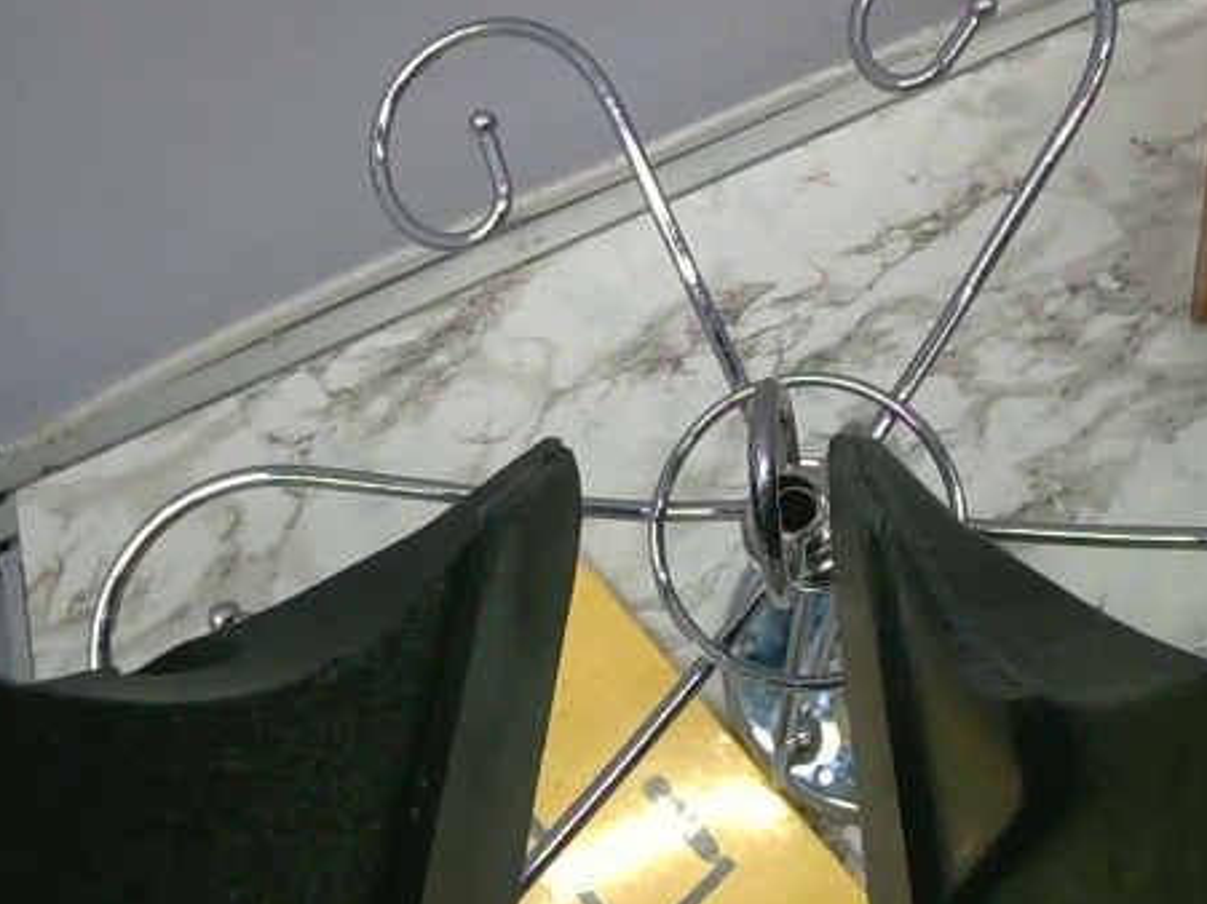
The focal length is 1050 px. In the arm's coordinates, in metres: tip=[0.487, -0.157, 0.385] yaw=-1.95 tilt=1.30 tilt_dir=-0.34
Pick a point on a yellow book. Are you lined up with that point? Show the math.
Yellow book: at (694, 865)
Going straight down, the gripper lands at: (731, 506)
Error right in the picture ≈ -0.069 m
Error up in the picture ≈ -0.070 m
Picture right, in the arm's axes = (cos(yaw), sin(yaw)) = (cos(-1.95), sin(-1.95)) = (-0.370, -0.929)
Picture up, in the arm's axes = (-sin(yaw), cos(yaw)) = (0.929, -0.370)
Move = error right × picture right + error up × picture up = -0.069 × (-0.370, -0.929) + (-0.070) × (0.929, -0.370) = (-0.040, 0.090) m
New position = tip + move = (0.487, -0.157) + (-0.040, 0.090) = (0.447, -0.067) m
Length of the move = √((-0.040)² + 0.090²) = 0.098 m
Lined up (within 0.02 m)? 0.098 ≥ 0.02, so no
